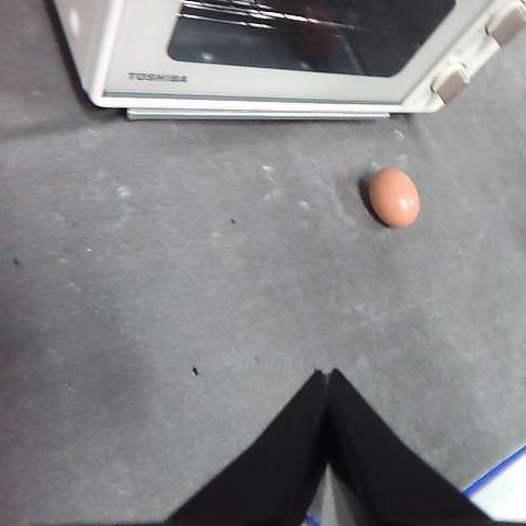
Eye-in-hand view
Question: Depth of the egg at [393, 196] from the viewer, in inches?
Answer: That's 17.8 inches.

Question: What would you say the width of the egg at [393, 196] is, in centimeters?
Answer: Maybe 4.6 centimeters.

